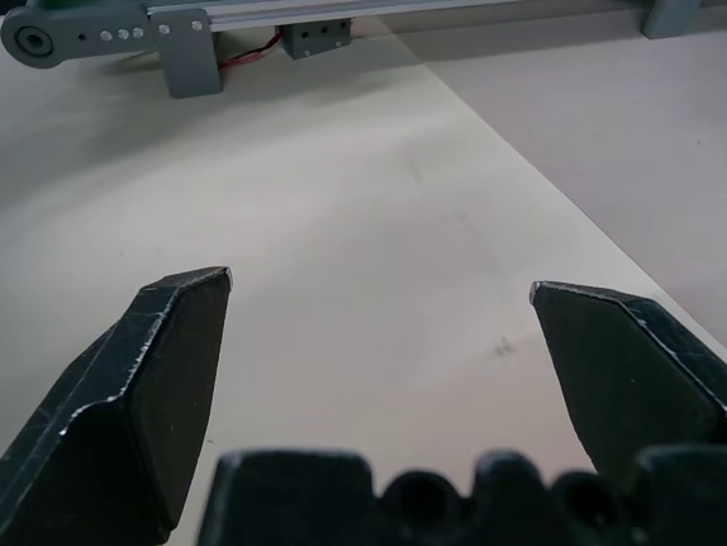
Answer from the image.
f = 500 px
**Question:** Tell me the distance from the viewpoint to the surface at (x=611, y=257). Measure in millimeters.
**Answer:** about 295 mm

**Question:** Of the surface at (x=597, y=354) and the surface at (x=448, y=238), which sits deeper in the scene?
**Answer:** the surface at (x=448, y=238)

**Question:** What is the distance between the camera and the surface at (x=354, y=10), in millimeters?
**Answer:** about 383 mm

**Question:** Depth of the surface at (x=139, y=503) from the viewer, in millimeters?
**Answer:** about 63 mm

